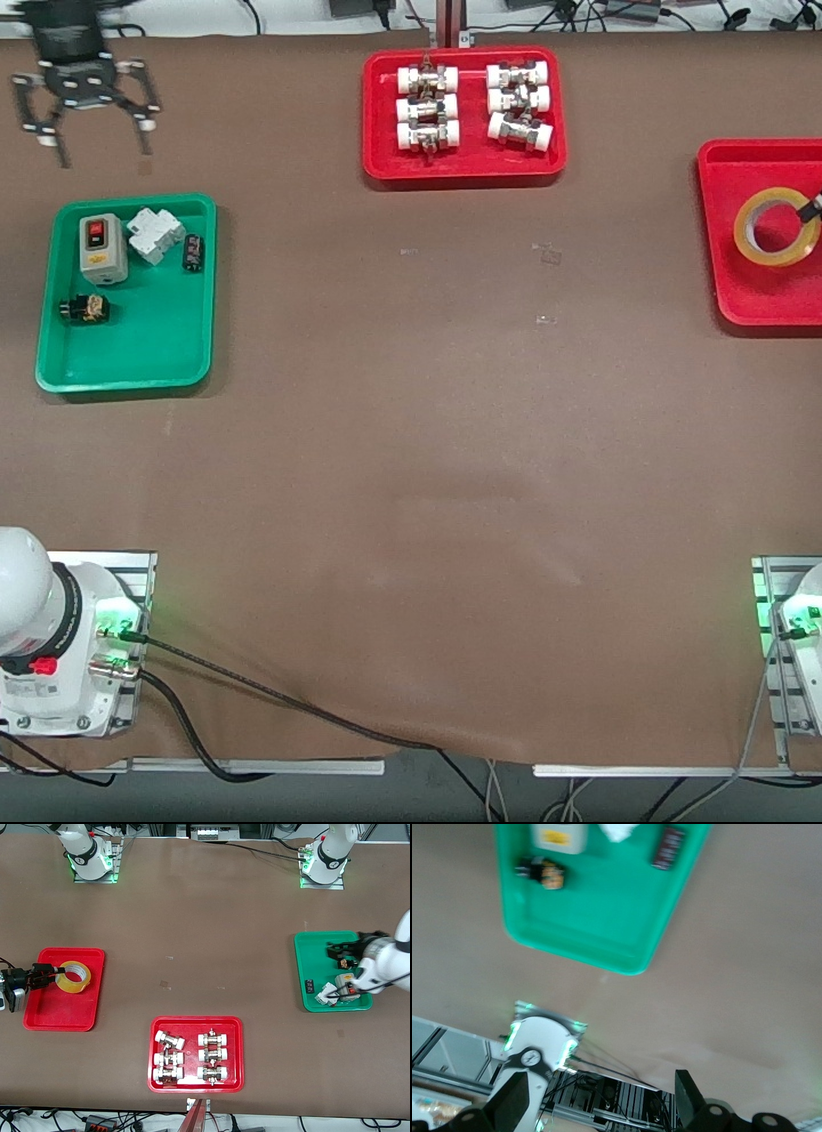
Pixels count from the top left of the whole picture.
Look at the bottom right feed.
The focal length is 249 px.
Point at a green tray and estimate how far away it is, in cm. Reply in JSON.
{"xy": [598, 927], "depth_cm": 44.5}
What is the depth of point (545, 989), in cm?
58.8
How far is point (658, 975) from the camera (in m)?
0.50
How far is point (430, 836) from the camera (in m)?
0.38
